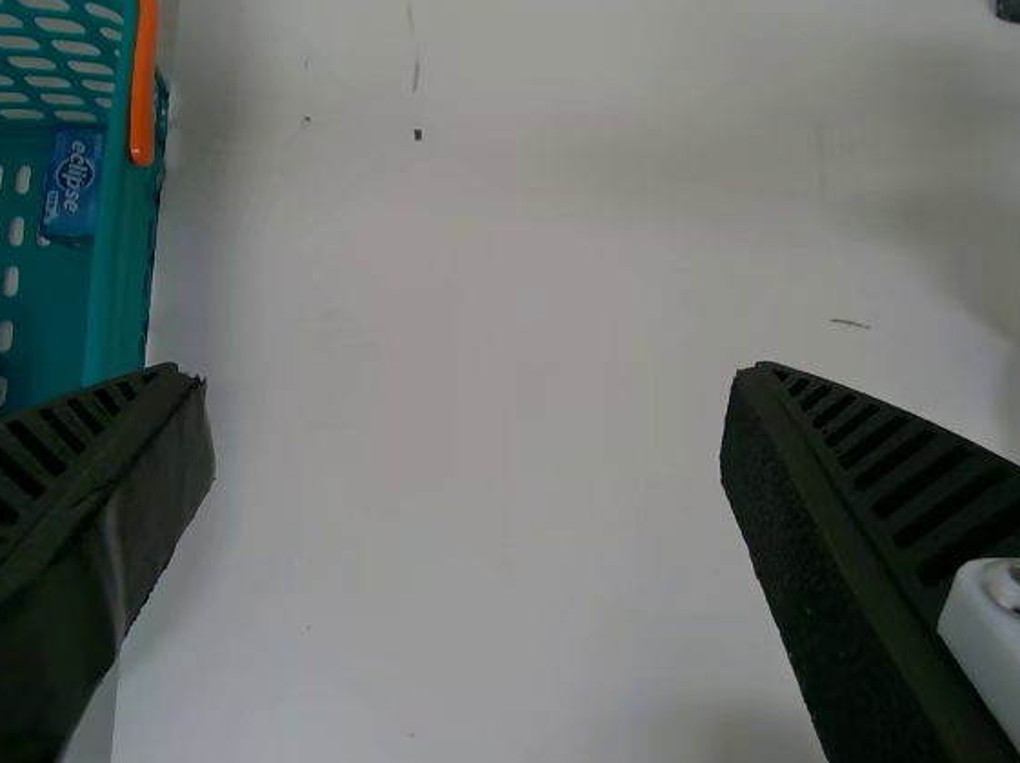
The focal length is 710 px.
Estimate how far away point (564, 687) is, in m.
0.341
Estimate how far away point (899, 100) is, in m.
0.413
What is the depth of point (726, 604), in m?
0.356
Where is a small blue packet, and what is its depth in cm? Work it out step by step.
Location: (71, 184)
Endpoints: (65, 243), (79, 128)
Size in pixels = sqrt((79 - 65)^2 + (243 - 128)^2) = 116 px
True size: about 8.0 cm
Distance from the camera = focal length * true size / size in pixels = 710 * 8.0 / 116 = 49.0 cm
